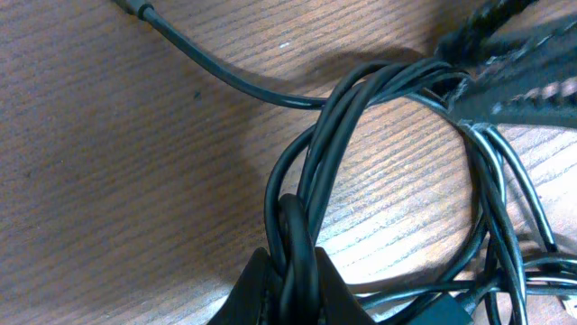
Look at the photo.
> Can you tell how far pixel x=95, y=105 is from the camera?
4.3 inches
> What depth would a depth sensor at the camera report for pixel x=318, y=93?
5.0 inches
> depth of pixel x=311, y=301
2.8 inches
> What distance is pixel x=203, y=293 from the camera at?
4.6 inches
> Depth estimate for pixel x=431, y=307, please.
4.8 inches
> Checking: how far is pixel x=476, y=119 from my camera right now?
4.6 inches
